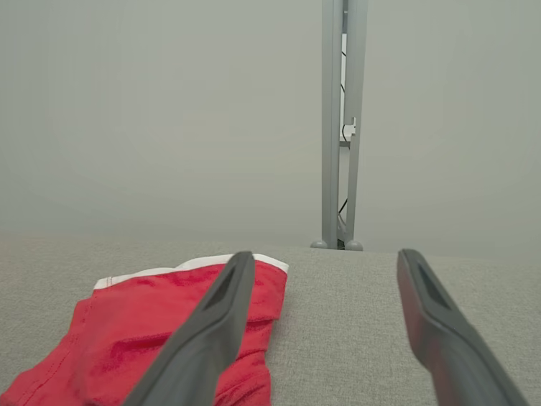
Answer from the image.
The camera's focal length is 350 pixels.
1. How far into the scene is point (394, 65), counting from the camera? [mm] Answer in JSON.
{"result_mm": 619}
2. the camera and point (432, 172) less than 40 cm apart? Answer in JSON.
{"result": false}
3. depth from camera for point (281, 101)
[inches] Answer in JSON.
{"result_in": 26.9}
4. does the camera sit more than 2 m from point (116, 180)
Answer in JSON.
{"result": false}
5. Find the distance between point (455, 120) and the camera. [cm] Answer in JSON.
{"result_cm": 61.8}
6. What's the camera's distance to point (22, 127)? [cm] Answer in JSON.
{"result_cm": 80.9}
